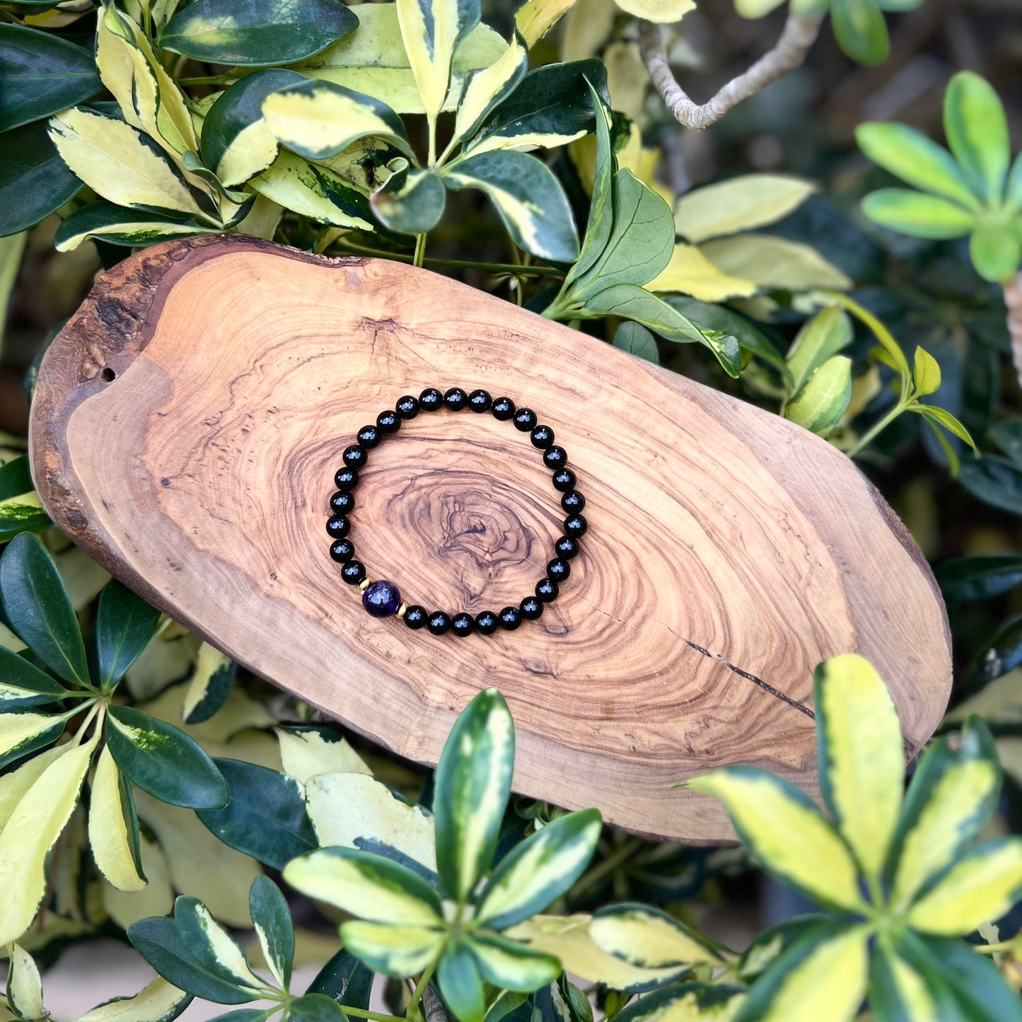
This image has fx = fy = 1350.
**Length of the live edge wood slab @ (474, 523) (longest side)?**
29.7 cm.

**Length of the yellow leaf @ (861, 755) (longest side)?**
5.3 cm.

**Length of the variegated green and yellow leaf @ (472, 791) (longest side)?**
5.2 cm.

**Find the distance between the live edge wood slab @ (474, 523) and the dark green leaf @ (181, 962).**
~15.6 cm

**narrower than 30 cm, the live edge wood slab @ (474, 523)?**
Yes.

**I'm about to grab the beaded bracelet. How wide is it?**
It's about 7.6 cm across.

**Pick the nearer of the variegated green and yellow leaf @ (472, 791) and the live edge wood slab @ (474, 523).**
The nearer one is the variegated green and yellow leaf.

